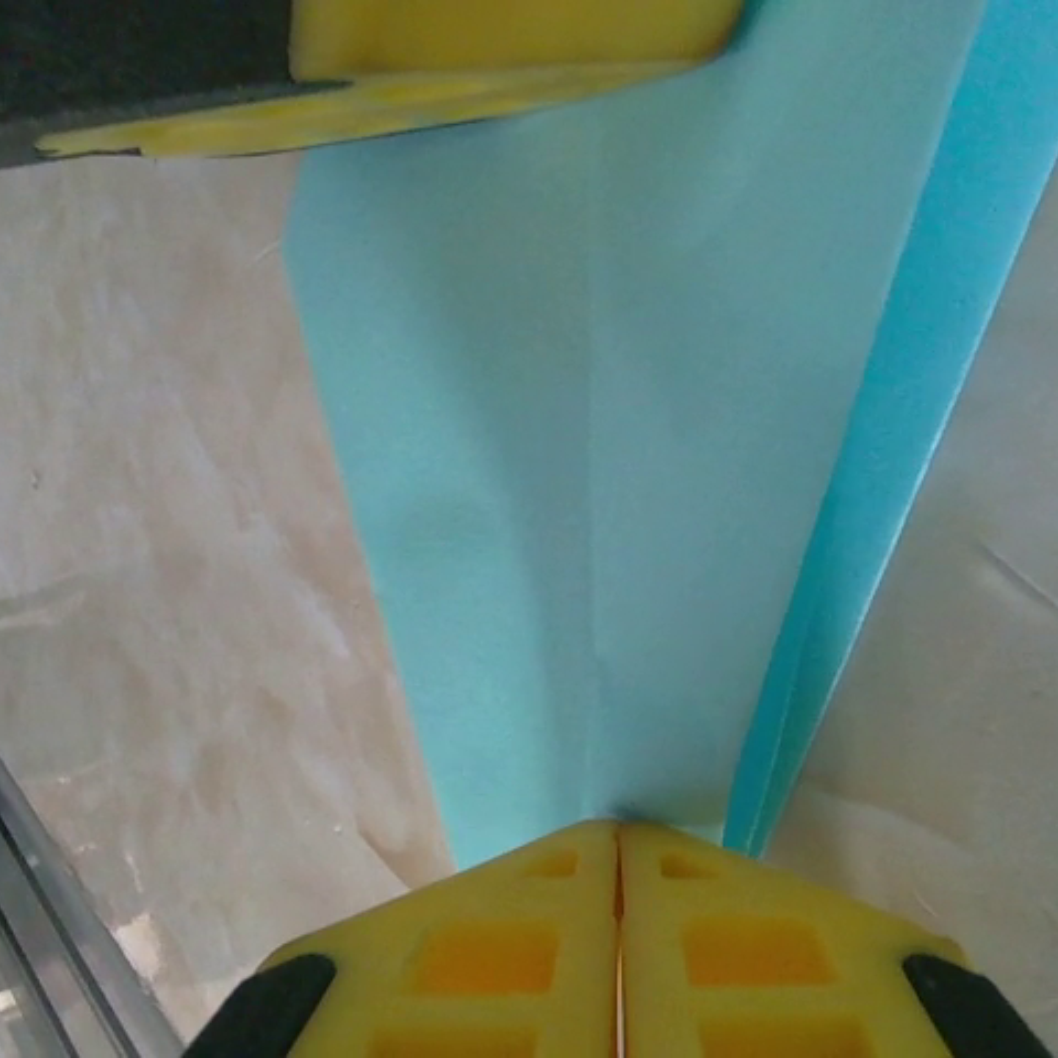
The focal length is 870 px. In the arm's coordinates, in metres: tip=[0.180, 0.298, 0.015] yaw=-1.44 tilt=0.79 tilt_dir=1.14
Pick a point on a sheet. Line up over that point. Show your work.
Sheet: at (640, 441)
Spot straight below the gripper: (660, 846)
Offset right in the image: about -0.002 m
Offset up in the image: about 0.046 m
Image right, in the arm's axes = (cos(yaw), sin(yaw)) = (cos(-1.44), sin(-1.44)) = (0.130, -0.991)
Image up, in the arm's axes = (-sin(yaw), cos(yaw)) = (0.991, 0.130)
Move = offset right * image right + offset up * image up = -0.002 * (0.130, -0.991) + 0.046 * (0.991, 0.130) = (0.045, 0.008) m
New position = tip + move = (0.180, 0.298) + (0.045, 0.008) = (0.225, 0.306) m
Length of the move = sqrt(0.045^2 + 0.008^2) = 0.046 m
Lined up already (within 0.02 m)? 0.046 >= 0.02, so no
